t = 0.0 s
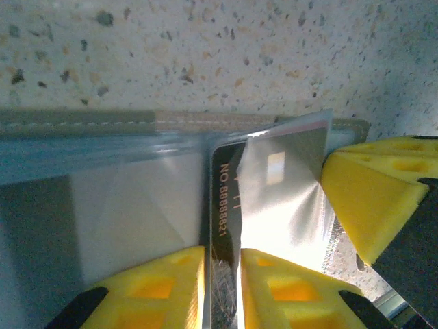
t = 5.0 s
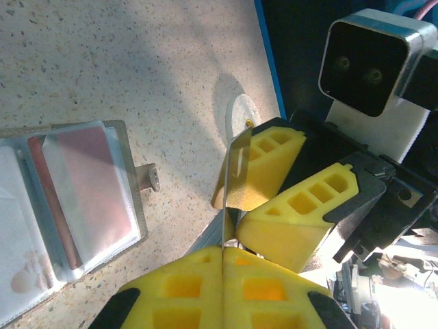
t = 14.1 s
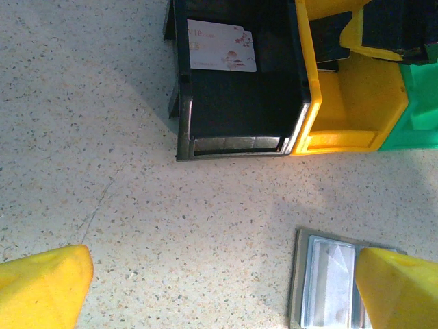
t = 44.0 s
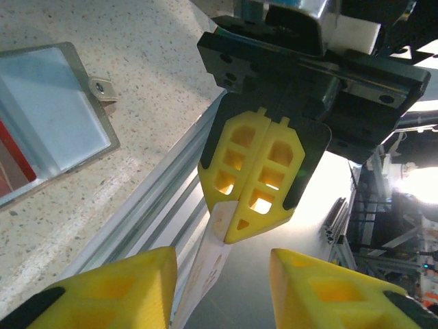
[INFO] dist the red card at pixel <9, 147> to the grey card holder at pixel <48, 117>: 3.7 centimeters.
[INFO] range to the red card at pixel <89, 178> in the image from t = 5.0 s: 18.2 centimeters.
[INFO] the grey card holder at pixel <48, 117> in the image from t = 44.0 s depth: 21.7 centimeters.
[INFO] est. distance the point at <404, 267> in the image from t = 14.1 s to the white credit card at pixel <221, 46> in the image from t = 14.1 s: 28.9 centimeters.
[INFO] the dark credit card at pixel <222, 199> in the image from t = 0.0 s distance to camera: 8.7 centimeters.
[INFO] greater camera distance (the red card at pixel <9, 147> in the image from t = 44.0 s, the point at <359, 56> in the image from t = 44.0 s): The red card at pixel <9, 147> in the image from t = 44.0 s.
